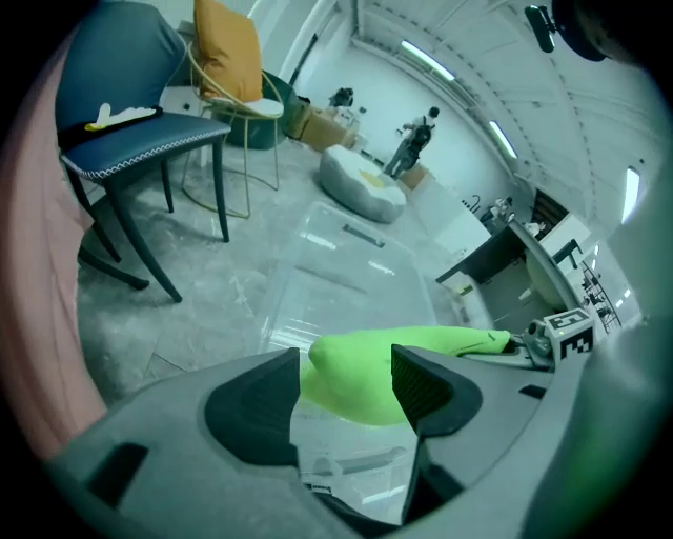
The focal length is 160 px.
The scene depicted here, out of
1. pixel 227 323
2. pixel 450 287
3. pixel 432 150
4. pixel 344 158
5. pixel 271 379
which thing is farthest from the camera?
pixel 432 150

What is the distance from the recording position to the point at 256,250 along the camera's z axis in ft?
1.993

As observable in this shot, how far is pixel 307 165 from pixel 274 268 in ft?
4.202

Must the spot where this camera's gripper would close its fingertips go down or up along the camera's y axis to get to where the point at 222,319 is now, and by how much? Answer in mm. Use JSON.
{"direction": "down", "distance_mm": 98}

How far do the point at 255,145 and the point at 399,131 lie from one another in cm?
383.4

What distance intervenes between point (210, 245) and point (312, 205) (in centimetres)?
44.0

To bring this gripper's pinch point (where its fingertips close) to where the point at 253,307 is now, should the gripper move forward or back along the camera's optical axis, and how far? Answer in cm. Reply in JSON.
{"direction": "forward", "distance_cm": 37.3}

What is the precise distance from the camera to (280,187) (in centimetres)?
94.5

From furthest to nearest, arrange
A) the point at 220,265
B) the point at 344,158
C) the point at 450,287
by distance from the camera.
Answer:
the point at 450,287 → the point at 344,158 → the point at 220,265

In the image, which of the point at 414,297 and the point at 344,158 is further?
the point at 344,158

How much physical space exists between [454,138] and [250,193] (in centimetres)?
494.8

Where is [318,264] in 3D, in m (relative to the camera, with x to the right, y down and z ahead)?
(-0.102, -0.023, 0.654)

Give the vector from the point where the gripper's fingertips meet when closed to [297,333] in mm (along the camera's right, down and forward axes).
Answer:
(-162, 158, 395)

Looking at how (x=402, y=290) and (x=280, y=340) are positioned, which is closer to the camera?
(x=280, y=340)

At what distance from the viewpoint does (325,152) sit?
3.636 ft

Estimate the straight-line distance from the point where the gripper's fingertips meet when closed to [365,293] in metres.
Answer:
0.612

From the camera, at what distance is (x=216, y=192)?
15.77 inches

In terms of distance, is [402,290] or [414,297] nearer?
[414,297]

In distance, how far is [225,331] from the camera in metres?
0.399

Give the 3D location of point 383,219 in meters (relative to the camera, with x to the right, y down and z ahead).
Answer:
(0.341, -0.428, 1.282)

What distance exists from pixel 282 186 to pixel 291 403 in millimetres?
1158

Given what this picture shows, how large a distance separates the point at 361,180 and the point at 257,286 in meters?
1.012

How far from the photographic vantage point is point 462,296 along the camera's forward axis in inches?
52.75

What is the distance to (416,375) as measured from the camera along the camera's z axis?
0.206 ft

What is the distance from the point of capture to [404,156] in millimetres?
2300

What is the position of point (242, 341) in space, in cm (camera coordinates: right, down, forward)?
(-30.0, 21.4, 40.8)

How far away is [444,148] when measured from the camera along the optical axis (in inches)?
122.69
